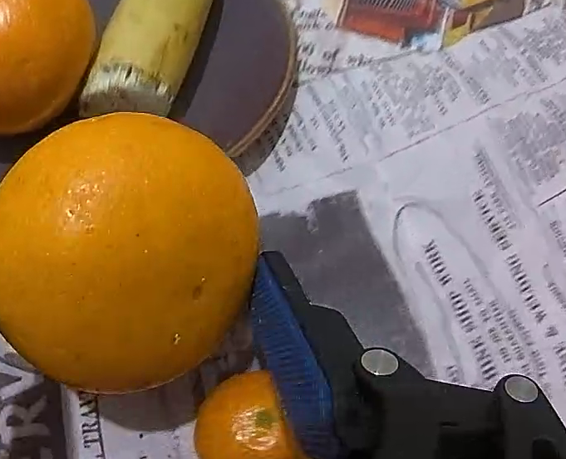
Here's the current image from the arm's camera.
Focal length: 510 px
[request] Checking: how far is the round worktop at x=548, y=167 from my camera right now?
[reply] 8 inches
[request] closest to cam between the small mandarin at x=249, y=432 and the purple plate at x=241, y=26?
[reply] the small mandarin
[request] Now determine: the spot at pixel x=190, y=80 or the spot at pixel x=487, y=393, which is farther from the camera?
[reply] the spot at pixel x=190, y=80
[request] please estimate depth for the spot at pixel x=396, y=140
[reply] 8 inches
